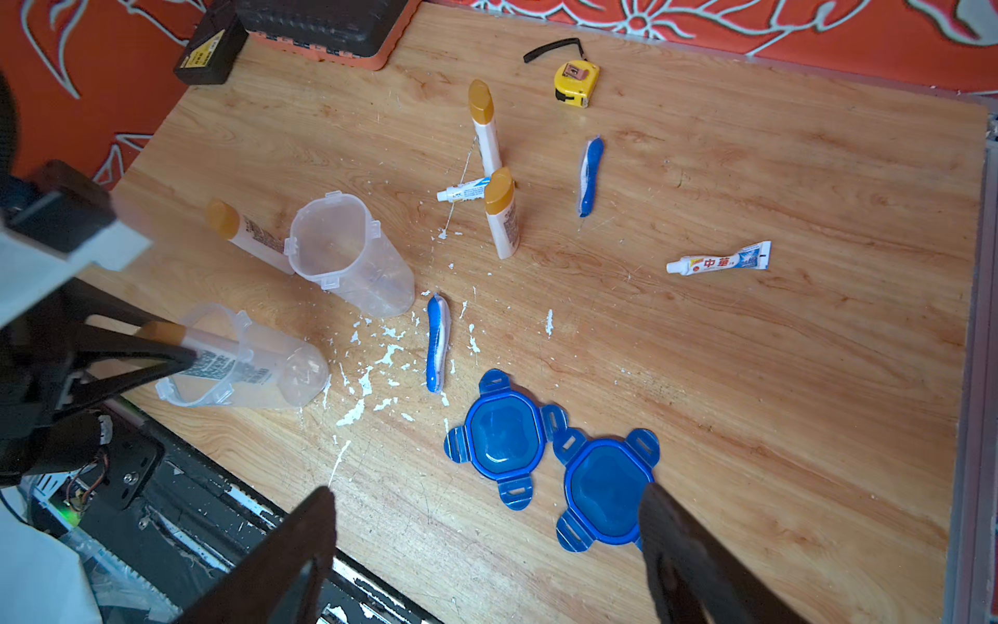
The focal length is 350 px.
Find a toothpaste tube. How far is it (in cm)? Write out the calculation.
Pixel: (753, 256)
Opposite edges: (671, 262), (769, 255)
Size in the image = √((769 - 671)² + (262 - 255)²) = 98 px
Actual size ≈ 10.5 cm
Depth = focal length · actual size / size in the image = 350 · 10.5 / 98 = 37.5 cm
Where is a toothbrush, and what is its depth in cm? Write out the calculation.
Pixel: (438, 310)
Opposite edges: (436, 392), (439, 294)
Size in the image = √((439 - 436)² + (392 - 294)²) = 98 px
Actual size ≈ 10.6 cm
Depth = focal length · actual size / size in the image = 350 · 10.6 / 98 = 37.9 cm
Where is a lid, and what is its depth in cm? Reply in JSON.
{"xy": [608, 464], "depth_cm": 34.3}
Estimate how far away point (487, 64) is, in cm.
53.1
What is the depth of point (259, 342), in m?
0.317
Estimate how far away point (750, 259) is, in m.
0.375
